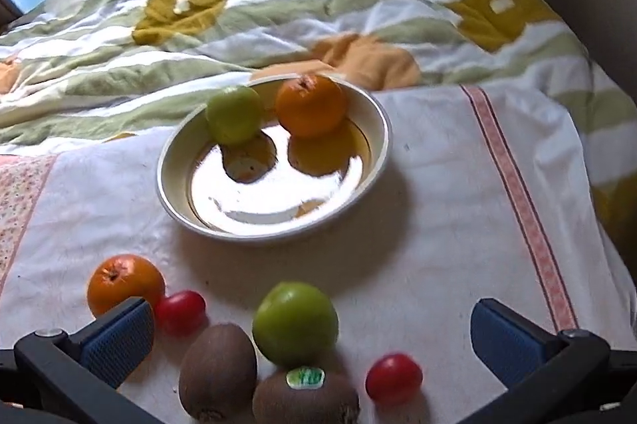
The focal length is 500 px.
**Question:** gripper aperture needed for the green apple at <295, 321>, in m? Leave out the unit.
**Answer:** 0.052

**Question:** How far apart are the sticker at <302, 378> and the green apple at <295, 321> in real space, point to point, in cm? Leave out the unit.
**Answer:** 3.5

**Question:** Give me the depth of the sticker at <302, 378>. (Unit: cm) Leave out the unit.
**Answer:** 25.8

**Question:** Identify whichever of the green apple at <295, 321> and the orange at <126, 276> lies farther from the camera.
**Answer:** orange

